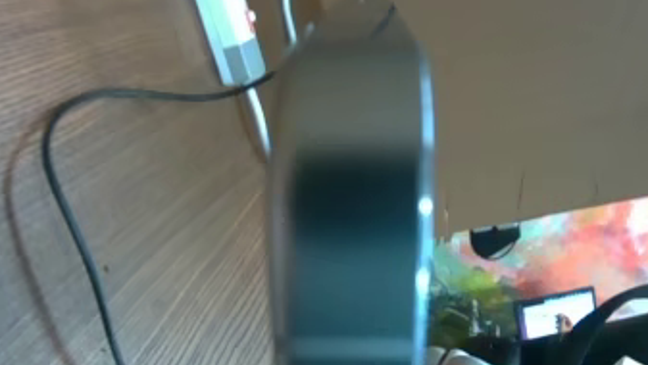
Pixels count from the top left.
[request] Between the point at <29, 2> and the point at <552, 139>, what's closest to the camera? Answer in JSON.
[reply] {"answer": "point at <29, 2>"}
[request] Between the point at <106, 319> and the point at <583, 350>, what's closest to the camera? Answer in JSON.
[reply] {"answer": "point at <583, 350>"}
[request] Between the point at <516, 273> and the point at <85, 139>, what's closest to the camera? Answer in JSON.
[reply] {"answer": "point at <85, 139>"}
[request] Tell me the distance from the viewpoint to the point at <545, 72>. Report lengths in cm. No need to be exact. Answer in JSON.
[reply] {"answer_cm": 84}
[request] How far would I have to move to get from the point at <516, 273> to the point at <85, 139> in a straight line? Report lengths in cm. No need to be exact. Answer in JSON.
[reply] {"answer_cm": 208}
